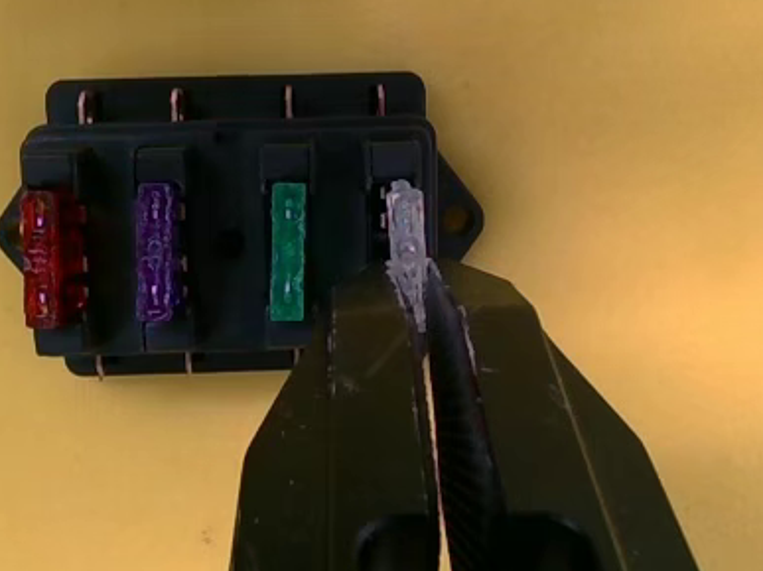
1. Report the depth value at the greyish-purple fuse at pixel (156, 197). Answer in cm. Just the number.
11.4
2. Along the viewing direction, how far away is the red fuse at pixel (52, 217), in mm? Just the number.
113
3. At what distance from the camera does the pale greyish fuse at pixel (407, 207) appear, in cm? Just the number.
10.8
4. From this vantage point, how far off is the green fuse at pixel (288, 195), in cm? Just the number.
11.2
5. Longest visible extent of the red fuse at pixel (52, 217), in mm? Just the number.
20
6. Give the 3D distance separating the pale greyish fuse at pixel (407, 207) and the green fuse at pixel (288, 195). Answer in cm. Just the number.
1.7
